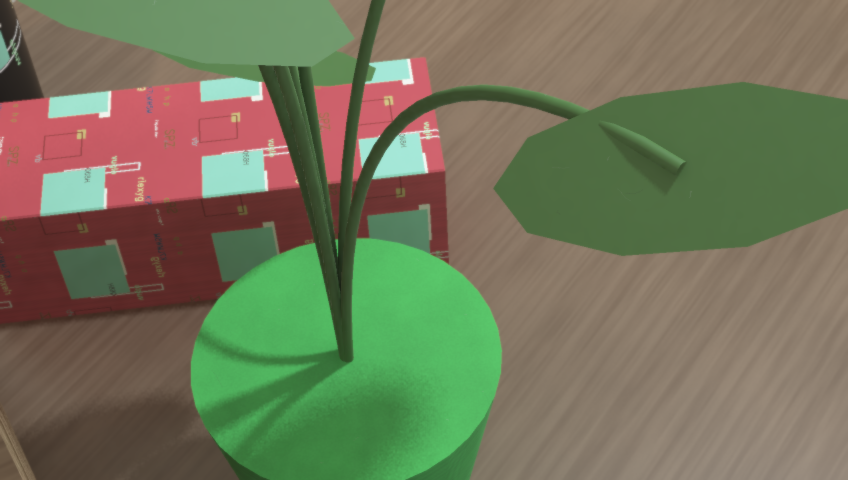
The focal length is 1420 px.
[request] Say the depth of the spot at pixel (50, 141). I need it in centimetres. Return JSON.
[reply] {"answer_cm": 65.7}
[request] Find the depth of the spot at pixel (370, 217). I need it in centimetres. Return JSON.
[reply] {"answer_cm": 65.3}
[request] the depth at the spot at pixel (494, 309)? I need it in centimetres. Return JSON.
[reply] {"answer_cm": 67.5}
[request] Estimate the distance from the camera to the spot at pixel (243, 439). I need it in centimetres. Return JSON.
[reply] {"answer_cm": 50.9}
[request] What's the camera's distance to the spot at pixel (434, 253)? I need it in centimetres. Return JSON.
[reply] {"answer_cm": 67.8}
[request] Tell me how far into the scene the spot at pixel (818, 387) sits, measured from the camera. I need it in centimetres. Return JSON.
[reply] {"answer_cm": 63.9}
